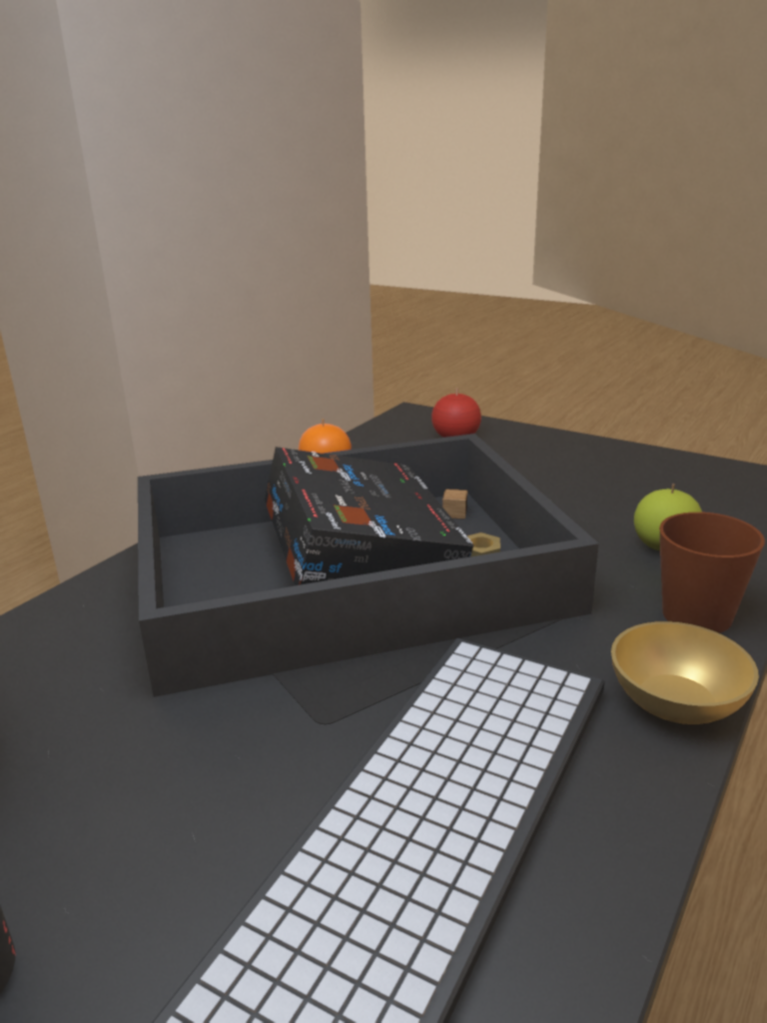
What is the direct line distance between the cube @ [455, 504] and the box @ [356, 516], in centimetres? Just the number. 21.5
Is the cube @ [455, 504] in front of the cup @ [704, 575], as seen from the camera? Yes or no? No.
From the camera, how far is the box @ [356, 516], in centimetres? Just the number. 73.8
